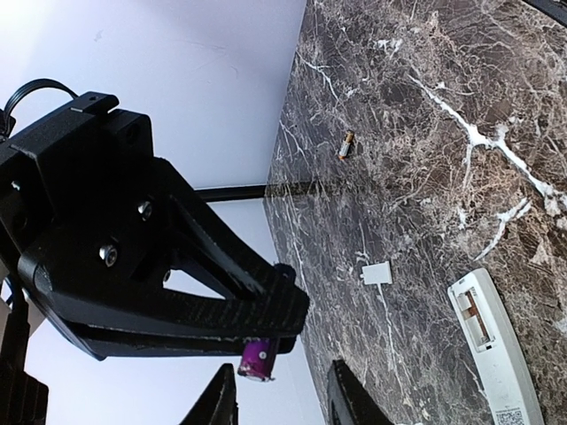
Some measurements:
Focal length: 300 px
- For this image, determine the depth of pixel (151, 395).
(A) 0.560 meters
(B) 0.266 meters
(C) 1.179 meters
- A
- For this image, determine the depth of pixel (79, 23).
(A) 0.299 meters
(B) 0.876 meters
(C) 0.428 meters
(D) 0.612 meters
- C
- For this image, determine the depth of the white remote control at (496, 354).
(A) 0.076 meters
(B) 0.165 meters
- B
